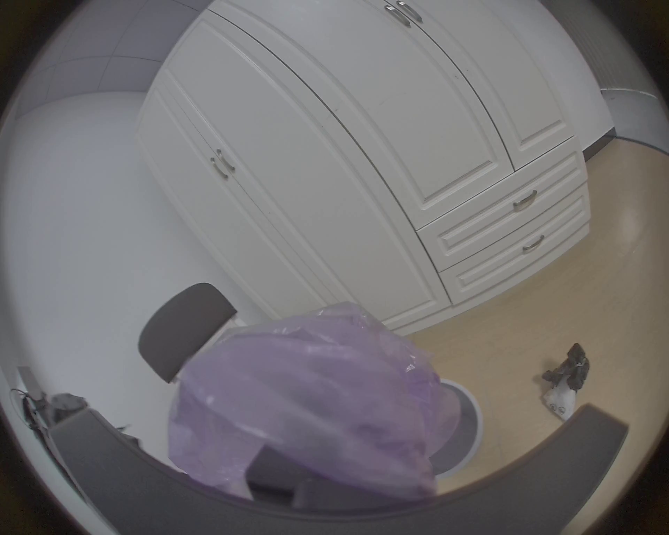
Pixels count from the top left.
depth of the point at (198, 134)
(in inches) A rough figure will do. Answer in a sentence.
From the lens, the point at (198, 134) is about 19 in away.

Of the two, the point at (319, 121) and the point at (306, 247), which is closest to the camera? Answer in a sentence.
Weighing the point at (319, 121) against the point at (306, 247) for camera distance, the nearer is the point at (319, 121).

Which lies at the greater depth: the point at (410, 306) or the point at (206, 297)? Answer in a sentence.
For the point at (410, 306) versus the point at (206, 297), the deeper object is the point at (410, 306).

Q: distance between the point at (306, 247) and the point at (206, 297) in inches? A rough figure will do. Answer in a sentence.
From the point at (306, 247) to the point at (206, 297) it is 17 in.

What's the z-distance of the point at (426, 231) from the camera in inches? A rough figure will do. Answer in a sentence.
In this image, the depth of the point at (426, 231) is roughly 21 in.

